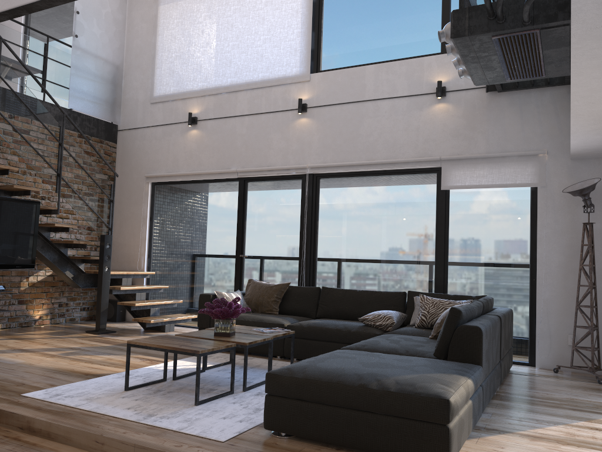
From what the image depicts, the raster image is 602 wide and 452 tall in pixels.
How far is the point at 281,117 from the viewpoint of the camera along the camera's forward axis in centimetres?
666

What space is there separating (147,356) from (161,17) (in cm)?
520

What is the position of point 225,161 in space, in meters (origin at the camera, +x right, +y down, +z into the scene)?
(-1.02, -0.97, 7.02)

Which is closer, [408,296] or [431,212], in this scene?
[408,296]

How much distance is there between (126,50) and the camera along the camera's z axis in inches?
316

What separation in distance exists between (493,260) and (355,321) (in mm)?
1583

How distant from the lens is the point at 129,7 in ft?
26.4

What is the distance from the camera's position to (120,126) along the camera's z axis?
7.96m

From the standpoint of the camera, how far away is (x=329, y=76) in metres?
6.38

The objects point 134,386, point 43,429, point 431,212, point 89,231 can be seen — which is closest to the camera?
point 43,429

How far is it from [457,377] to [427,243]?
309cm

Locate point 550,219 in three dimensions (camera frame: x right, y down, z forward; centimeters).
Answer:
(247, -15, 515)

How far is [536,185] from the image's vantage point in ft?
17.1

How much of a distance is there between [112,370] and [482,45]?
3.77m

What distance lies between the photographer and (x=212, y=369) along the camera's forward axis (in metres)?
4.45

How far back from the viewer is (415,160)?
18.9 ft

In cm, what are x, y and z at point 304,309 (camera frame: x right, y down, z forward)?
(4, 83, 572)

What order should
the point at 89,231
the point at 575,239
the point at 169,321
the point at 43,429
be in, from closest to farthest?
the point at 43,429 → the point at 575,239 → the point at 169,321 → the point at 89,231

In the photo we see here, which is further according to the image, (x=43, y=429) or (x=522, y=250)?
(x=522, y=250)

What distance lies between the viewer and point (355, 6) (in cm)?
636

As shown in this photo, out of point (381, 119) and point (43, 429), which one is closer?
point (43, 429)

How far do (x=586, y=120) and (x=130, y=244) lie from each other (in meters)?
6.12

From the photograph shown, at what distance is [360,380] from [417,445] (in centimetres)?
40
